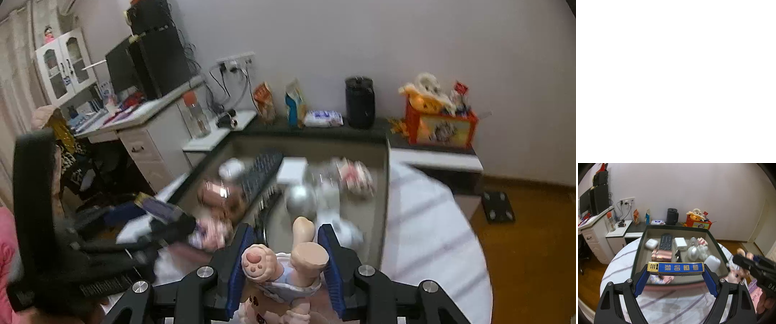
Of the silver ball at (694, 252) and the white cup at (712, 263), which has the smaller depth? Answer in a sentence.
=> The white cup sits closer.
I want to know how far the silver ball at (694, 252) is from the open tray at (639, 243). A rough figure will do. Tell me briefly.
=> Estimated: 0.17m.
how far away is the white charger at (680, 244) from the camera in this shot
A rough figure will do. Tell me briefly.
=> About 0.28m from the camera.
Depth reading at the orange toy box at (698, 222)? A rough figure will do. Answer in a sentence.
=> I'd say 0.94m.
How far into the scene is the remote at (666, 242), counting from the camera? A rough figure will do. Answer in a sentence.
=> The depth is 0.28m.
Would you say the spot at pixel (701, 187) is behind the copper tin at (662, 255), depth-wise, from the camera's view?
=> Yes
